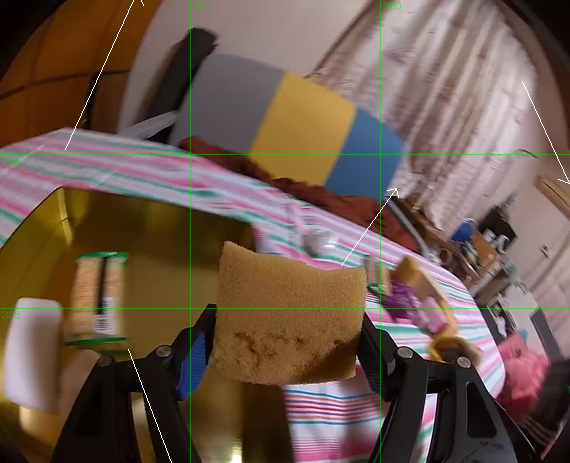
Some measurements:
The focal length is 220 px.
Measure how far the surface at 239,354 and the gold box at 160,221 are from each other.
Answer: approx. 8.1 in
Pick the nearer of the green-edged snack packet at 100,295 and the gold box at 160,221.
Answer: the green-edged snack packet
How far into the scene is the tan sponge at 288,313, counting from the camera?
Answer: approx. 3.6 in
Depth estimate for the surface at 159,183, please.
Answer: approx. 12.5 in
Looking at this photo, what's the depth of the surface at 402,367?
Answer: approx. 2.5 in
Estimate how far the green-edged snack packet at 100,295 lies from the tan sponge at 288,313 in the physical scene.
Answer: approx. 6.5 in
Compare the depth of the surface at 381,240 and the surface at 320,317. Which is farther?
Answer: the surface at 381,240
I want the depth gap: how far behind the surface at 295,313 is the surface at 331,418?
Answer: approx. 2.5 in
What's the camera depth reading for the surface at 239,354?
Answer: approx. 3.4 in
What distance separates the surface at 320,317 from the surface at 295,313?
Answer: approx. 0.4 in
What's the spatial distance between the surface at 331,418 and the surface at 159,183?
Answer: approx. 16.0 in
